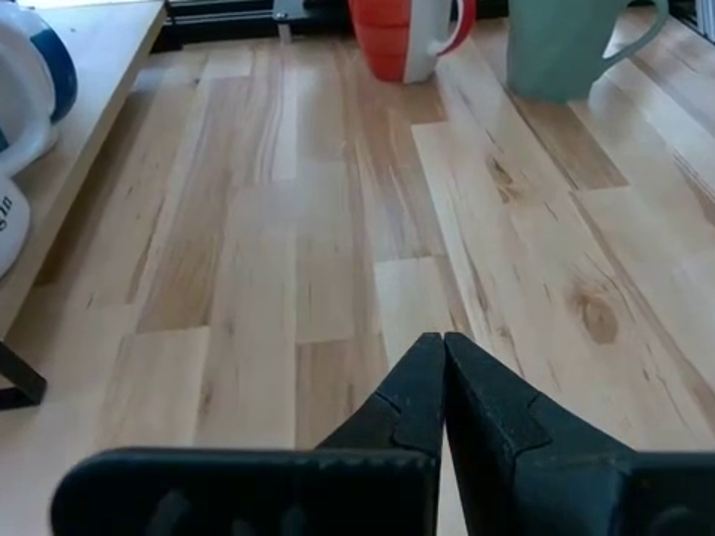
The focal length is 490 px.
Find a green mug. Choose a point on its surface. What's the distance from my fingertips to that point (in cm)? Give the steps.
Where the fingertips would meet: at (447, 355), depth: about 11.0 cm
Green mug: at (560, 26), depth: about 35.2 cm
Forward = object depth - fingertip depth = 35.2 - 11.0 = 24.2 cm
Right of the fingertips: about 10.5 cm
Down from the fingertips: about -19.8 cm
Distance = sqrt(forward^2 + right^2 + down^2) = sqrt(24.2^2 + 10.5^2 + (-19.8)^2) = 33.0 cm
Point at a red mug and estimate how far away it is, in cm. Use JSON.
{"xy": [401, 24], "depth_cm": 37.7}
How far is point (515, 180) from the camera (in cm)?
32.6
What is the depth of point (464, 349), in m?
0.094
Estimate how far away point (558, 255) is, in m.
0.277
